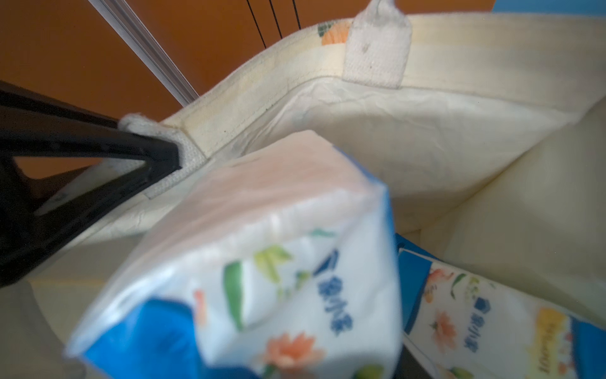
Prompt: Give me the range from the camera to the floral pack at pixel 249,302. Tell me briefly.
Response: Maybe 0.051 metres.

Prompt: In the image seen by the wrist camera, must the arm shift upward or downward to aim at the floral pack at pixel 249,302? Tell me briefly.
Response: Go up to aim at the floral pack at pixel 249,302.

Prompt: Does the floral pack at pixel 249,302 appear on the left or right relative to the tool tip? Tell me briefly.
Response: Easy: left.

